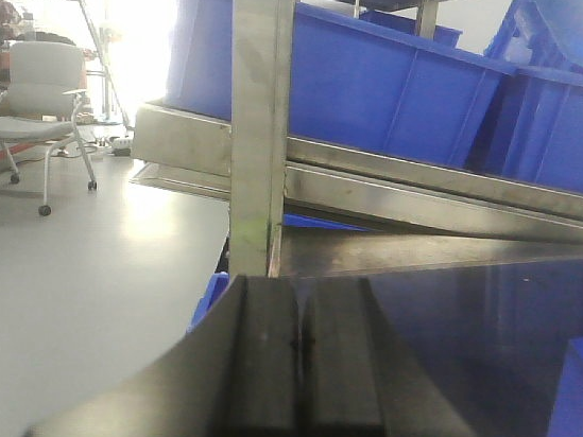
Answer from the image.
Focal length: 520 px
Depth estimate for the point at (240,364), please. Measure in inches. About 3.4 in.
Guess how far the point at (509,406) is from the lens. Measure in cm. About 35.3 cm.
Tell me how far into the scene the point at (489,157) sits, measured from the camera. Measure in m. About 0.768 m.
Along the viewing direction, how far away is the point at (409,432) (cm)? About 7.0 cm.
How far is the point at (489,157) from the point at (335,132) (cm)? About 23.3 cm.
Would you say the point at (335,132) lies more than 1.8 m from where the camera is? No.
